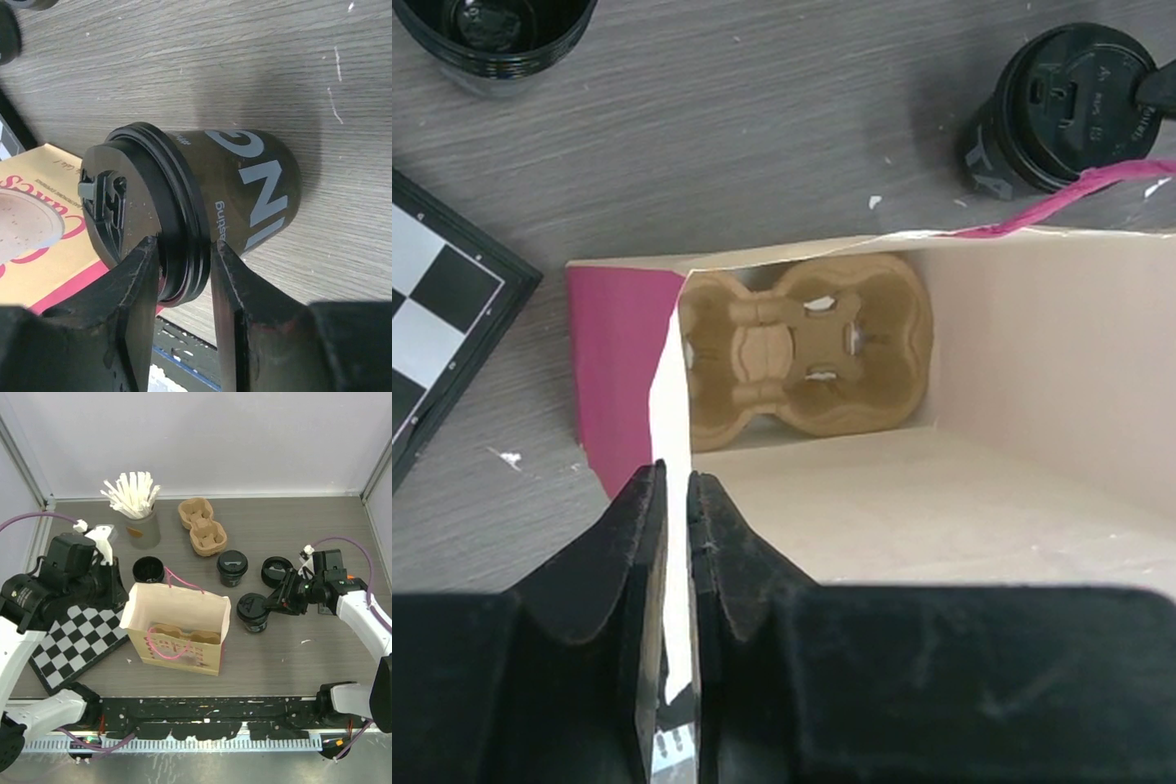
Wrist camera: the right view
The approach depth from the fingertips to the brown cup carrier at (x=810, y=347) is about two hundred thirteen millimetres.
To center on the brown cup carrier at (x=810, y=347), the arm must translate right.
